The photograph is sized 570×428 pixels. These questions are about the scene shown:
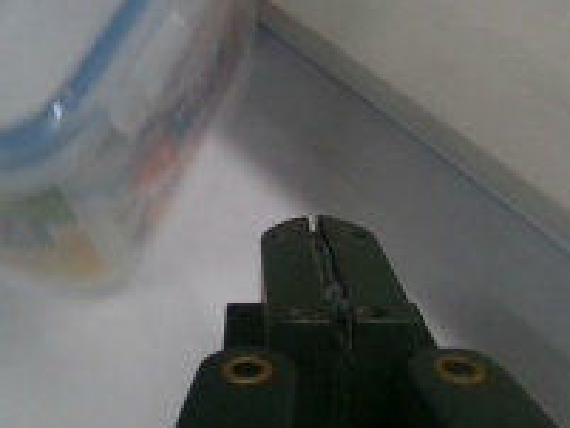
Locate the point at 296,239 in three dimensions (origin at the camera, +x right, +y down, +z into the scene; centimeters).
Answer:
(0.2, 0.4, 10.5)

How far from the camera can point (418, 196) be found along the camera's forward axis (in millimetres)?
176

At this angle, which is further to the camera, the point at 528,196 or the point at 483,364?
the point at 528,196

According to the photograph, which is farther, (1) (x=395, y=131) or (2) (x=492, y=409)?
(1) (x=395, y=131)

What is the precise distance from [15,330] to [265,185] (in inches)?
3.09

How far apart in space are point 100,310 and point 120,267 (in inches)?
0.51

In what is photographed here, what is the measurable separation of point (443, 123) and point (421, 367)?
112 millimetres

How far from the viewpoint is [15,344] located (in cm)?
15.6

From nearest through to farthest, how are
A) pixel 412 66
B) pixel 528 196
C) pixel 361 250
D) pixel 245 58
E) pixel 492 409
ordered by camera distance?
pixel 492 409 → pixel 361 250 → pixel 528 196 → pixel 412 66 → pixel 245 58

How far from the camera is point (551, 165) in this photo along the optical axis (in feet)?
0.530

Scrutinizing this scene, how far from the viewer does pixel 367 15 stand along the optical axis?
195 millimetres

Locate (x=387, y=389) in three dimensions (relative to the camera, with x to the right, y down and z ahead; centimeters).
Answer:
(1.3, 2.2, 7.7)

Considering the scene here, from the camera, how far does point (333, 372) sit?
3.12 inches

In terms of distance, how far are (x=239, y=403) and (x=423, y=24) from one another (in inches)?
6.18

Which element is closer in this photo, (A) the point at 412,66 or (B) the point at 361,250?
(B) the point at 361,250

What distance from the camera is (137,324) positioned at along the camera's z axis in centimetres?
15.8

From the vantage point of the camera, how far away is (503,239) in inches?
6.59

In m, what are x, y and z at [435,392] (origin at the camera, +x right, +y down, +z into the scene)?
(0.016, 0.019, 0.066)

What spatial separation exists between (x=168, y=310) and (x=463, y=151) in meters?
0.090

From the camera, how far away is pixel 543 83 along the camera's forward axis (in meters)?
0.178

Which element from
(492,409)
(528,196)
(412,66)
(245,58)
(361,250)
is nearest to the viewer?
(492,409)

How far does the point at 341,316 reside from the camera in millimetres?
82

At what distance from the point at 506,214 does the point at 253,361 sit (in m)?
0.119
